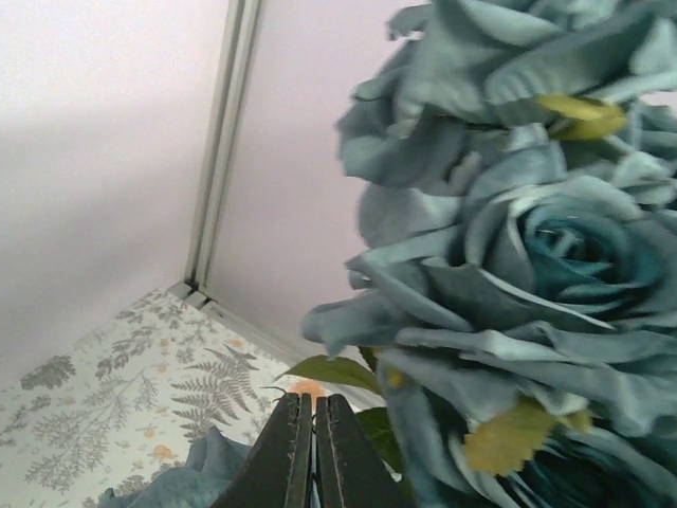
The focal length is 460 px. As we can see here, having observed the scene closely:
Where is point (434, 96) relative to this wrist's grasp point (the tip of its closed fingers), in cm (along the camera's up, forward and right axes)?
(6.8, 0.4, 2.5)

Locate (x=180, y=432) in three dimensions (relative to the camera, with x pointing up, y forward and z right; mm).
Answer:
(-196, 492, -174)

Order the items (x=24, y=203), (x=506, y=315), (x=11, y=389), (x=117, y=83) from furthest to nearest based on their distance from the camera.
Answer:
(x=11, y=389)
(x=117, y=83)
(x=24, y=203)
(x=506, y=315)

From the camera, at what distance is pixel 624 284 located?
8.7 centimetres

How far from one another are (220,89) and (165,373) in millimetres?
355

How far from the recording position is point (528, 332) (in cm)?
8.5

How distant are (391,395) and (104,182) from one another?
452 mm

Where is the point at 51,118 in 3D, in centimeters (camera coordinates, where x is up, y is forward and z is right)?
(11.6, 37.0, -24.4)

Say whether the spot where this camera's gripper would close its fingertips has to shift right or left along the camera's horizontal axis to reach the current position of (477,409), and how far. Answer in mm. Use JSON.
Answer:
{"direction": "right", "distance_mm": 30}

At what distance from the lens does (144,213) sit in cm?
54.5

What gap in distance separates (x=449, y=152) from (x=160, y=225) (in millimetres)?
551

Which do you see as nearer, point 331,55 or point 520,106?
point 520,106

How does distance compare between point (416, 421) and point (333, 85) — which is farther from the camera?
point (333, 85)

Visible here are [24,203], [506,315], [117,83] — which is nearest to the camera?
[506,315]

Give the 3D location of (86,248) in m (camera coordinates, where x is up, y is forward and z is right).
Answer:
(0.006, 0.483, -0.277)

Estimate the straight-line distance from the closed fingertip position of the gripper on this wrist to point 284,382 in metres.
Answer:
0.52

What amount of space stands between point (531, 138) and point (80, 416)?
1.726 feet

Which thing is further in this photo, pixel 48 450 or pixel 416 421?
pixel 48 450

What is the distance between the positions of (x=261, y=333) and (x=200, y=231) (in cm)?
17.9

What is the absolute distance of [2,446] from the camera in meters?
0.42

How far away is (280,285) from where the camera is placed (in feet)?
2.22

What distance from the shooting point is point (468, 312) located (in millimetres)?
92

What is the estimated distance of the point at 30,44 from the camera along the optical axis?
324 mm

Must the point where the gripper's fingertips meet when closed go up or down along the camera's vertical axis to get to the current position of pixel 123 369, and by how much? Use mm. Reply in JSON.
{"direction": "down", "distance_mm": 105}

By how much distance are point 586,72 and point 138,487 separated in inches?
19.48

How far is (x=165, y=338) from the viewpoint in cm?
59.0

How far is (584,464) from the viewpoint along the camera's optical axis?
103 mm
